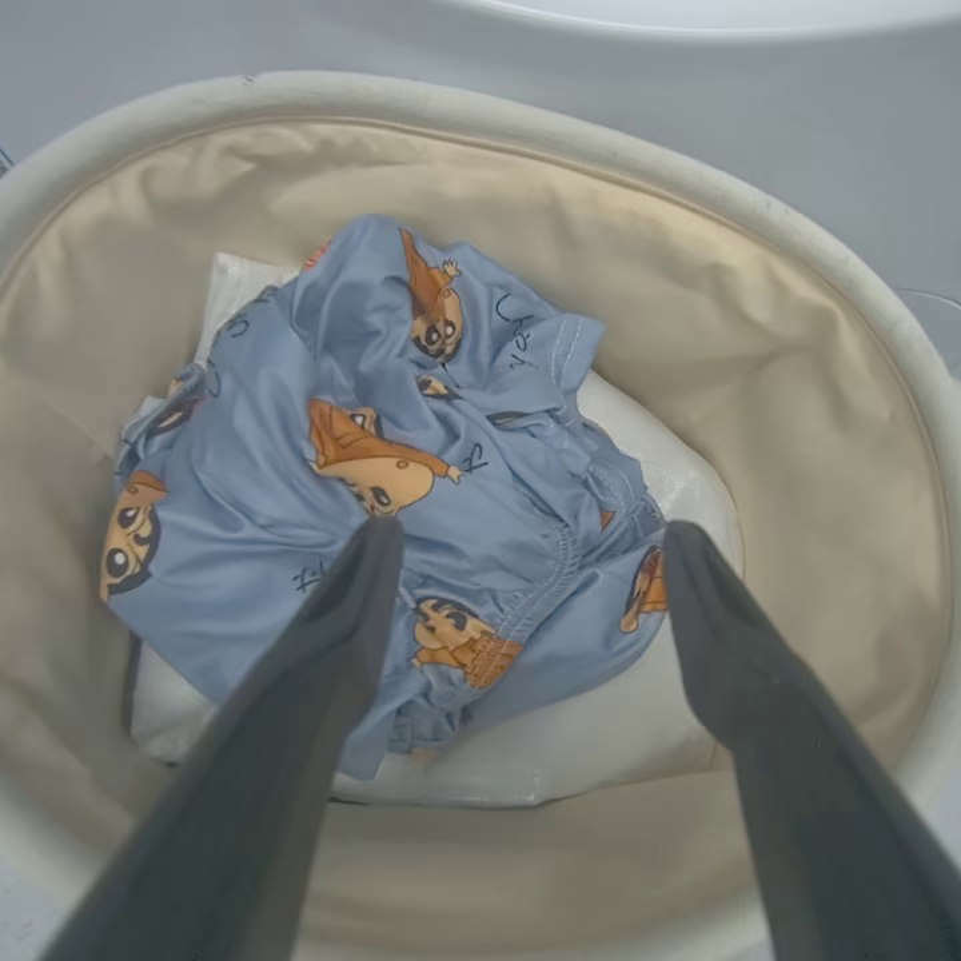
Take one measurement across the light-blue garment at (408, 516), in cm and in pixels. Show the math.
True size ≈ 17.8 cm
Endpoints: (218, 334), (588, 689)
Size in the image = √((588 - 218)² + (689 - 334)²) = 513 px
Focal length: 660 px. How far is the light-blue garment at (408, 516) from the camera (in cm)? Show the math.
Distance = focal length · true size / size in the image = 660 · 17.8 / 513 = 22.9 cm
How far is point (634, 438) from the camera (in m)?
0.305
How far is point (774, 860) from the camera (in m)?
0.071
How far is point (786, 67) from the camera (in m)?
0.202
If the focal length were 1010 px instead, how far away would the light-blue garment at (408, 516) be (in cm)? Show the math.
Distance = focal length · true size / size in the image = 1010 · 17.8 / 513 = 35.0 cm
